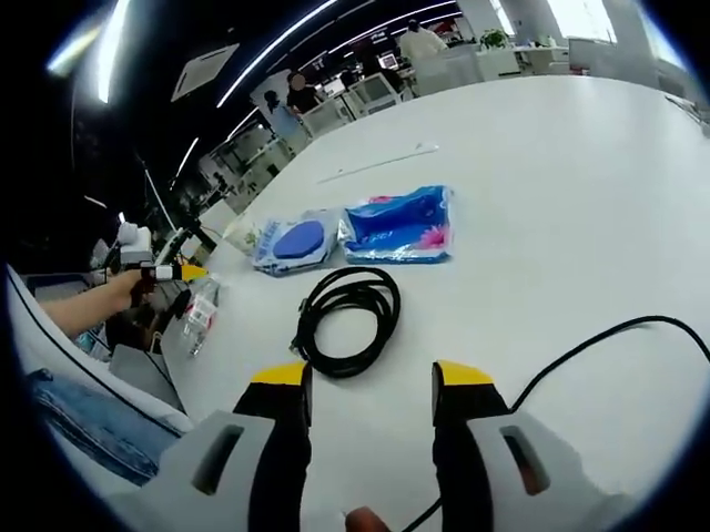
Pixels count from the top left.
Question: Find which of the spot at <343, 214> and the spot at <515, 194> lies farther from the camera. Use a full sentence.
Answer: Of the pair the spot at <343, 214> and the spot at <515, 194>, the one farther out is the spot at <343, 214>.

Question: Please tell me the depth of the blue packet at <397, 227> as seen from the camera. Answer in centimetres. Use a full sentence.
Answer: The blue packet at <397, 227> sits 26.3 centimeters from the camera.

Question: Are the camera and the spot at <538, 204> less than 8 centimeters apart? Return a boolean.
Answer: False

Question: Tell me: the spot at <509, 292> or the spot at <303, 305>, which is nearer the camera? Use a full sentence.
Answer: The nearer to the camera, of the spot at <509, 292> and the spot at <303, 305>, is the spot at <509, 292>.

